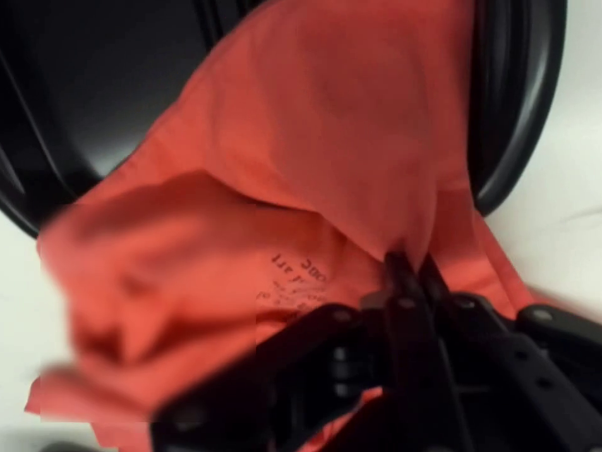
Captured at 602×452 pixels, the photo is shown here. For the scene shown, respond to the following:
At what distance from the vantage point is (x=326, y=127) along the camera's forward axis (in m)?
0.18

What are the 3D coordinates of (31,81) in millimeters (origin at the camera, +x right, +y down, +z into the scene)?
(-126, -68, 223)

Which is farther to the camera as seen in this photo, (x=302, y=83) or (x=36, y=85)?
(x=36, y=85)

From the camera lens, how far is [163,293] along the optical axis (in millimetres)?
257

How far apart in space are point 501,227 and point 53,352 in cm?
31.1

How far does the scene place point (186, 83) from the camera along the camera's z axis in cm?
20.5

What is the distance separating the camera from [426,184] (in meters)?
0.17

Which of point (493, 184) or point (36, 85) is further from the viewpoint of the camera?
point (36, 85)

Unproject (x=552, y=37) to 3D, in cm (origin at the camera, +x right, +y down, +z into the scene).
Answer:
(8.8, -6.6, 15.9)

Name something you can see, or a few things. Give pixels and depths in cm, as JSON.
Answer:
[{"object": "sweatshirt", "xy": [216, 270], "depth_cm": 24.2}, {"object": "tray", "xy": [84, 79], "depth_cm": 21.9}]

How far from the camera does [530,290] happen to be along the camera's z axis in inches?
9.62

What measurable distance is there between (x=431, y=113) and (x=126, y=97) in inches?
5.52

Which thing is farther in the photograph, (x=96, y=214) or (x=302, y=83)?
(x=96, y=214)

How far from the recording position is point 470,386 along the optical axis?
0.10 meters

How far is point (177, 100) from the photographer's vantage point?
210 mm

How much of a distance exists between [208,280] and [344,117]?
12.0 cm

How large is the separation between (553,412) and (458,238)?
104mm

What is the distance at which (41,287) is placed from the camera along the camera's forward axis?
30.3 centimetres
